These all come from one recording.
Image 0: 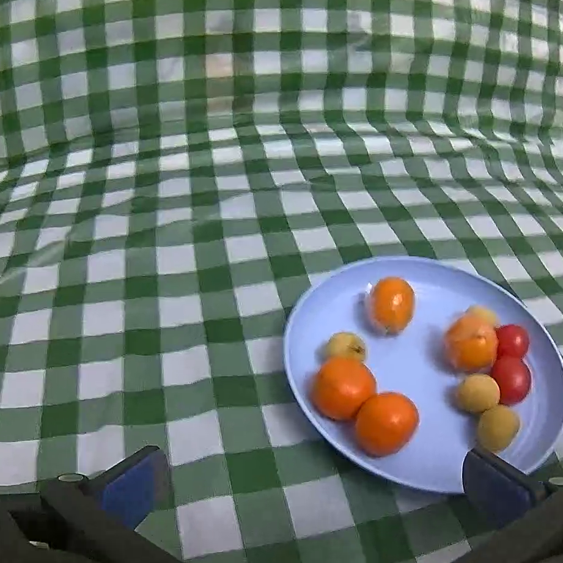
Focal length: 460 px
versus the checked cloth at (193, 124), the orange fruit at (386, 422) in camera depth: closer
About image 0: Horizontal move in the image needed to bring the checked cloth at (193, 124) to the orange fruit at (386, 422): right.
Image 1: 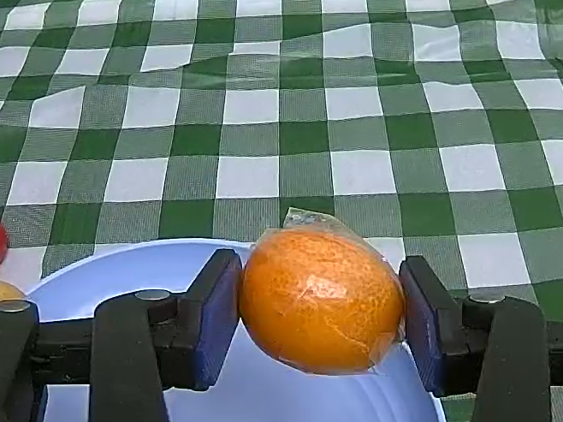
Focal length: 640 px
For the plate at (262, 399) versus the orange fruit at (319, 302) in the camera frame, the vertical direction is down.
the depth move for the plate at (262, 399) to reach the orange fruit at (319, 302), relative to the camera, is closer
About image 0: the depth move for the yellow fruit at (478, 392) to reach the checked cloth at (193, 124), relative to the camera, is farther
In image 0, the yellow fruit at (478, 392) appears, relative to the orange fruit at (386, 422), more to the right.
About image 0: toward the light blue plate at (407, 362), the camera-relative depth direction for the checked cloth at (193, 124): closer
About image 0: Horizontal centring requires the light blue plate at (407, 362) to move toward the left.
